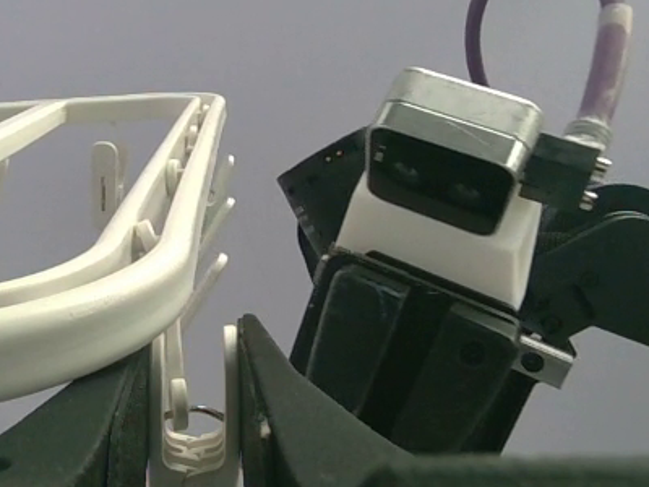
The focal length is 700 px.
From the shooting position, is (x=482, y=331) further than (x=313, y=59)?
No

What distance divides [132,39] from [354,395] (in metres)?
0.49

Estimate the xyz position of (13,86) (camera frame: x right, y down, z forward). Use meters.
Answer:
(-0.279, -0.141, 0.588)

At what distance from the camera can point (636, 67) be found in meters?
0.68

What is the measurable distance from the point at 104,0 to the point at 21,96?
0.11 m

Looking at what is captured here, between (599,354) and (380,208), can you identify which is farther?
(599,354)

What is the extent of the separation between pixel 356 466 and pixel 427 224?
6.17 inches

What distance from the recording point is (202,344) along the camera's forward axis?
629 mm

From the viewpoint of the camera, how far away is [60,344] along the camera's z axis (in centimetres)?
9.3

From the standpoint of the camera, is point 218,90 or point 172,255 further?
point 218,90

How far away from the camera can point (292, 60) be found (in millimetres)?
628

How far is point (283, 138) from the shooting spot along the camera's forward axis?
2.060 feet

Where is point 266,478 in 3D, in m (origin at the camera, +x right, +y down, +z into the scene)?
(-0.007, 0.027, 0.081)

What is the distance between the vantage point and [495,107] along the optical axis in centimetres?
20.4

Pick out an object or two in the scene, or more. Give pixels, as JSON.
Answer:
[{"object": "white clip", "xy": [193, 450]}, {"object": "hanger", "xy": [5, 330]}]

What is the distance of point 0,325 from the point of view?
0.289 ft

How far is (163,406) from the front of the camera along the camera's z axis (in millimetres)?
117

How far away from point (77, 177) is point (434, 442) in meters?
0.48
